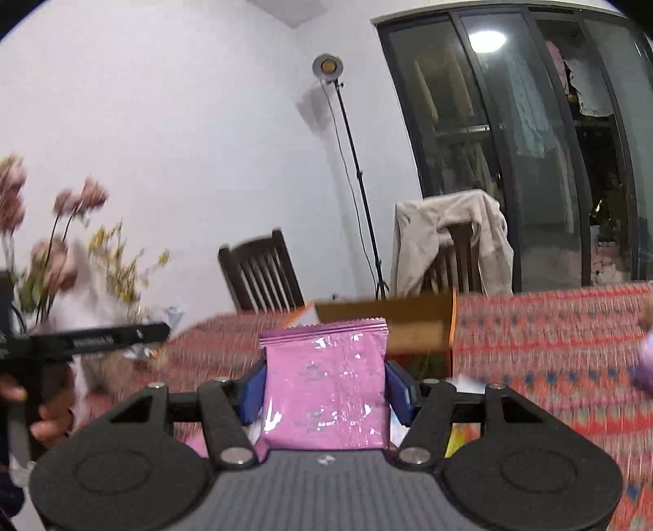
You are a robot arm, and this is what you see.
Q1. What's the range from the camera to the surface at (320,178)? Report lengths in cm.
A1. 186.5cm

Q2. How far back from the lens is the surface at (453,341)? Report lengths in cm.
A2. 38.6cm

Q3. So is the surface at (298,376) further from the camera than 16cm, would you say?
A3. No

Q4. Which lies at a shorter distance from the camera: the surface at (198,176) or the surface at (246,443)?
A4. The surface at (246,443)

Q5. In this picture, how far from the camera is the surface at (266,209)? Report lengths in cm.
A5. 135.8cm

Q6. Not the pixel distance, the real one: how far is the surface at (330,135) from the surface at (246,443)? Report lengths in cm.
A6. 213.5cm

